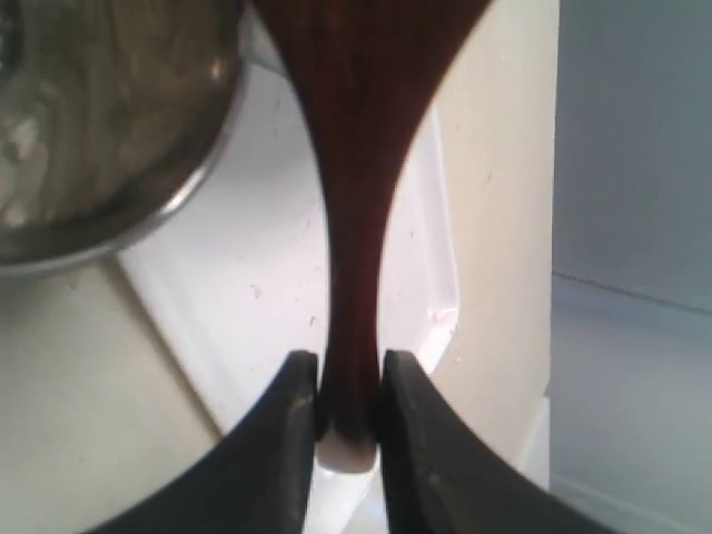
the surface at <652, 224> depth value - 85 cm
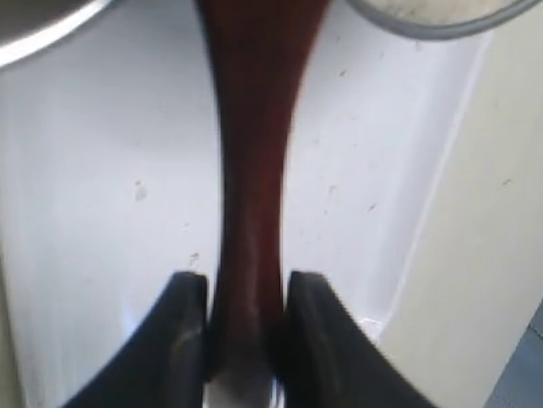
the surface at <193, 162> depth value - 21 cm
